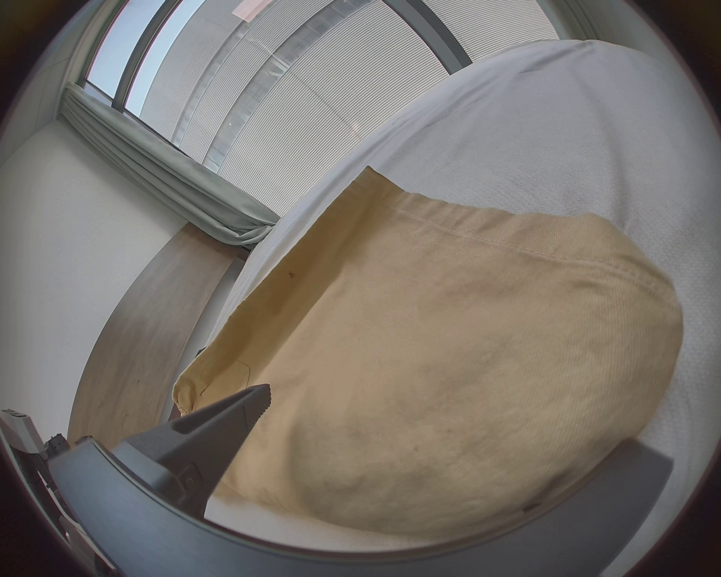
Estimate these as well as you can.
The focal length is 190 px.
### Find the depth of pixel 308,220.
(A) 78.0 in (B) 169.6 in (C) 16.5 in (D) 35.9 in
C

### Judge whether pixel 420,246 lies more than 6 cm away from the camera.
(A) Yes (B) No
A

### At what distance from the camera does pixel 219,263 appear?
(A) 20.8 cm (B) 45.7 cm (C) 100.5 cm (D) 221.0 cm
C

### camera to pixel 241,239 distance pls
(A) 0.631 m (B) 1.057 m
B

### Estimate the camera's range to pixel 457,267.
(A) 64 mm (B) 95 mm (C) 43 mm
B

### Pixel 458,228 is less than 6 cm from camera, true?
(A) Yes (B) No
B

